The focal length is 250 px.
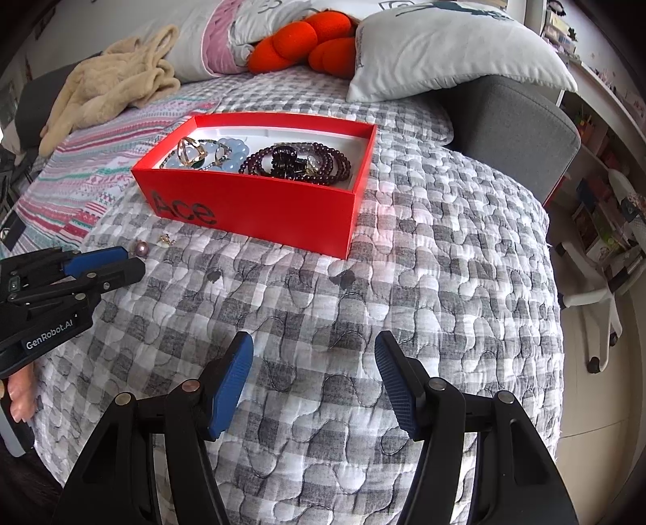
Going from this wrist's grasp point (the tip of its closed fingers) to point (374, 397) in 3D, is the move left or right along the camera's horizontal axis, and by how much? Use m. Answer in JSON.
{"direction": "right", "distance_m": 0.030}

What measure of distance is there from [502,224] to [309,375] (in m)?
0.222

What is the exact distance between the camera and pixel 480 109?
23.2cm

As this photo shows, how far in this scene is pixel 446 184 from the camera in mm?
220

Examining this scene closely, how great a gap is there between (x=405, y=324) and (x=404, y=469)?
8.6 cm

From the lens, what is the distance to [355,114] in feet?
1.109

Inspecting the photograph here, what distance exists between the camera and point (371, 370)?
0.417 ft

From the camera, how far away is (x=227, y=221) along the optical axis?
0.172 meters

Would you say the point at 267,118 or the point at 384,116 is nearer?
the point at 267,118

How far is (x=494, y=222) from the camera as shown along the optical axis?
7.51 inches

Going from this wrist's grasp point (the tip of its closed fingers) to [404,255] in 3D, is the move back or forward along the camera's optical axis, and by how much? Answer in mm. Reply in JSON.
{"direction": "forward", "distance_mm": 39}

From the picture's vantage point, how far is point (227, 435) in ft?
0.346

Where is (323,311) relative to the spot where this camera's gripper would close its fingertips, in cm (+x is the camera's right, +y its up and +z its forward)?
(0.3, 1.4, 1.7)

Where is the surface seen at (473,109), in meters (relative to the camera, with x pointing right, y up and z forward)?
(0.232, 0.240, 0.249)

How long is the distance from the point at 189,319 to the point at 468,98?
0.455 metres

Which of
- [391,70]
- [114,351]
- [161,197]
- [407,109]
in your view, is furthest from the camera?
[407,109]

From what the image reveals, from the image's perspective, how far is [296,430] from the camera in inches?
4.29

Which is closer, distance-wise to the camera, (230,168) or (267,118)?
(230,168)

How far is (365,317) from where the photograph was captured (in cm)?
14.4

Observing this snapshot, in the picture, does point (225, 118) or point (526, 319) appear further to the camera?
point (225, 118)

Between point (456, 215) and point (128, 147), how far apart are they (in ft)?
2.117

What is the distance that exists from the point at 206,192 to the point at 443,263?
0.577 ft

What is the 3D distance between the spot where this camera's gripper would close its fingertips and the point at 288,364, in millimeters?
22

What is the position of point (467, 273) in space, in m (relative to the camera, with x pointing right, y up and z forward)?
(0.114, 0.000, 0.162)

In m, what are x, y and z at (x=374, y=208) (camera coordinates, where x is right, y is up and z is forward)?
(0.048, 0.053, 0.195)

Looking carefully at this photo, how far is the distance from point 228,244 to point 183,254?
0.037 meters

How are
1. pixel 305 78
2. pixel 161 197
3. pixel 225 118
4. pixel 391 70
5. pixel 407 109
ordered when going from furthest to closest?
pixel 305 78 > pixel 407 109 > pixel 391 70 > pixel 225 118 > pixel 161 197
